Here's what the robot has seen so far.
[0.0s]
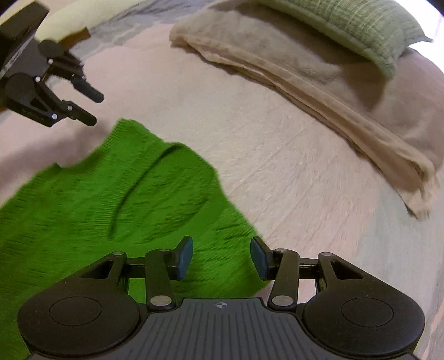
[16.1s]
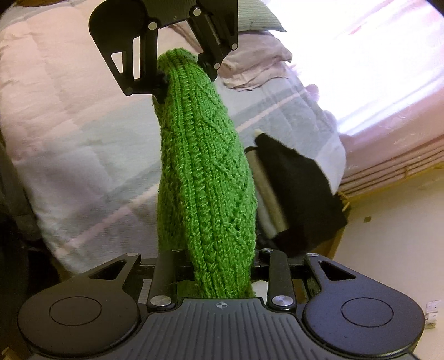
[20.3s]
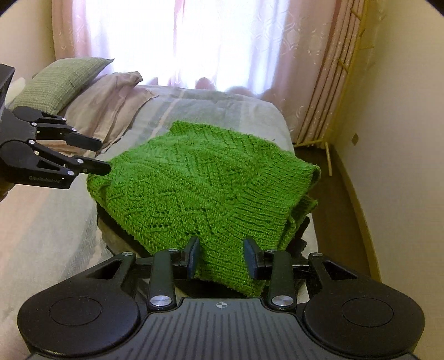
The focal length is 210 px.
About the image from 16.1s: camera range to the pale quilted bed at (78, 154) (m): 0.409
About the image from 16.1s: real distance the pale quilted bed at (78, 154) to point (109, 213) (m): 0.173
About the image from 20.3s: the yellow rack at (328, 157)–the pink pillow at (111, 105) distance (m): 1.652
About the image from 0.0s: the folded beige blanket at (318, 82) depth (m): 0.293
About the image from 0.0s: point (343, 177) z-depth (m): 0.272
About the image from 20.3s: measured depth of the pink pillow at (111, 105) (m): 0.646
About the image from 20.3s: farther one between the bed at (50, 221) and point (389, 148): point (389, 148)
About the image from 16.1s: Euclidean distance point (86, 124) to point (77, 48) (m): 0.391
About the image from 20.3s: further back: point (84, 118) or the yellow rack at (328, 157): yellow rack at (328, 157)
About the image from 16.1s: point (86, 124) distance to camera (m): 0.438
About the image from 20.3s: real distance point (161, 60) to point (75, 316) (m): 1.685
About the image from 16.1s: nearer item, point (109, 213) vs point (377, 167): point (109, 213)
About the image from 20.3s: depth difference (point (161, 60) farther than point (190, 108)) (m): 0.428
